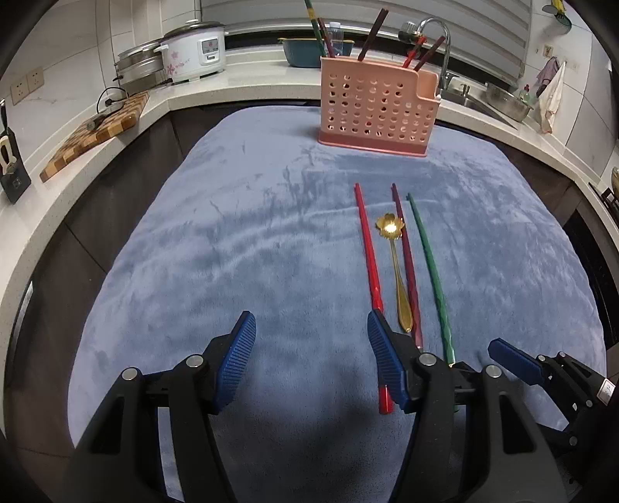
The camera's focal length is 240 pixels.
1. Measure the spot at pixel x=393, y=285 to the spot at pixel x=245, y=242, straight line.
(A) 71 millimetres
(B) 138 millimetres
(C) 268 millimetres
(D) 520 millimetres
B
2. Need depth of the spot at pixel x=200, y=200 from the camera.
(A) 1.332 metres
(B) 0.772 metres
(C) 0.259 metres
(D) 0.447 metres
C
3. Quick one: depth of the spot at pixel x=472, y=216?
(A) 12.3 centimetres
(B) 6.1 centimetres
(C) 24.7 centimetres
C
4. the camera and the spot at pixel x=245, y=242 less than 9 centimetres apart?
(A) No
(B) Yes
A
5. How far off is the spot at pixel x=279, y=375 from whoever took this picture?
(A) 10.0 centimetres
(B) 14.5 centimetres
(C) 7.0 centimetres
B
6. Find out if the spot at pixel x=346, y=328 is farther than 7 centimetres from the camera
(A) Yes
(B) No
A
